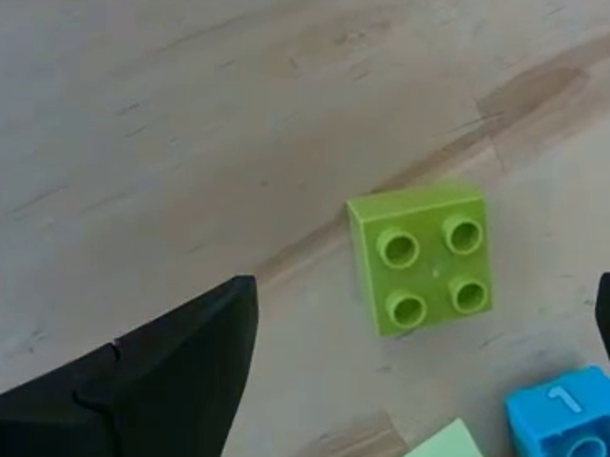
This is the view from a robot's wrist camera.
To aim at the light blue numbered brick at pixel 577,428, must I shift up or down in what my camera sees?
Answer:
Down, as the camera sees it.
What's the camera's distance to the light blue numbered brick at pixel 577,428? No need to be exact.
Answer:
Approximately 0.16 m.
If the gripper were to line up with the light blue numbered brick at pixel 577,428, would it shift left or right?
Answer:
Right!
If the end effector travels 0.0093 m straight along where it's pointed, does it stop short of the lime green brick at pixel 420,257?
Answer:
Yes.
